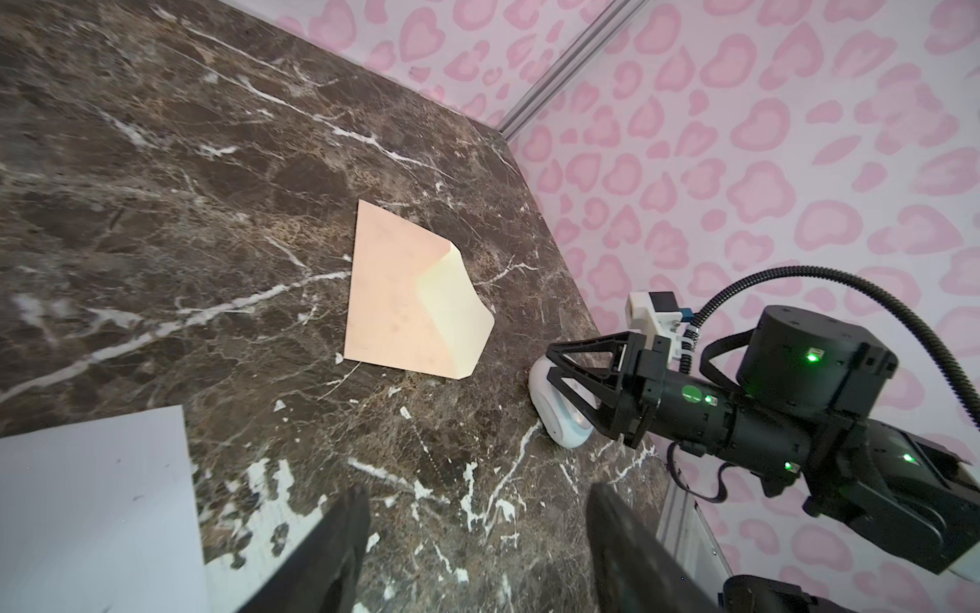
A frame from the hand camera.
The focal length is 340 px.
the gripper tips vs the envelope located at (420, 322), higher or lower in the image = lower
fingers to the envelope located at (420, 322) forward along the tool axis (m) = 0.223
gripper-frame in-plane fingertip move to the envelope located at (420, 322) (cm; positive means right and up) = -5.0, -7.1
